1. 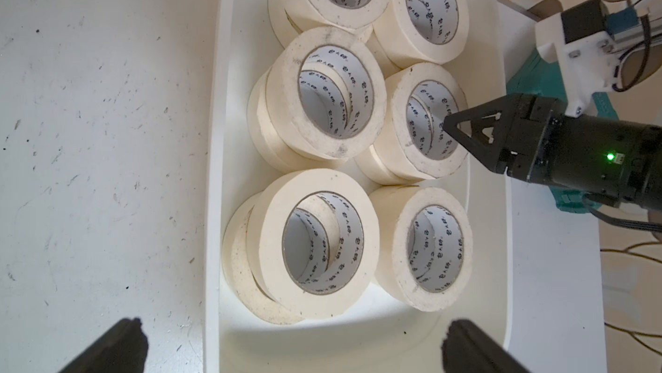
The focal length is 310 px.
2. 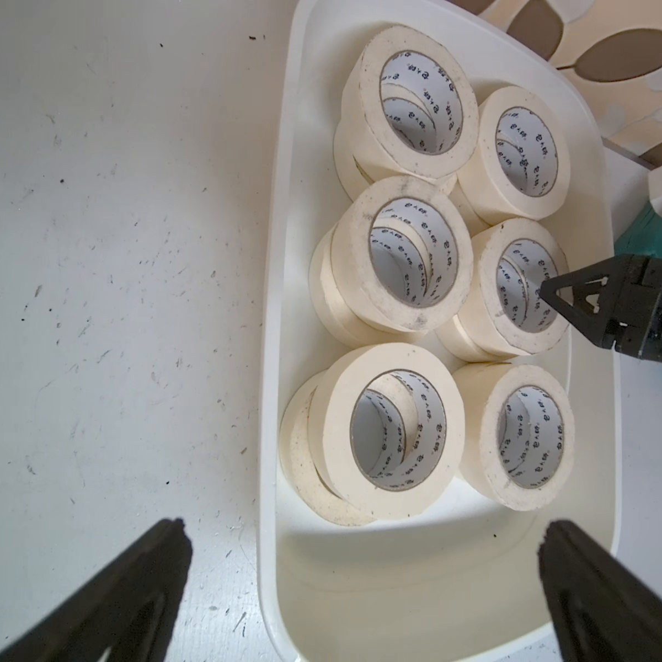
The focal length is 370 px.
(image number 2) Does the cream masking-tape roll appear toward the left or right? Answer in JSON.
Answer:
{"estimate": "right"}
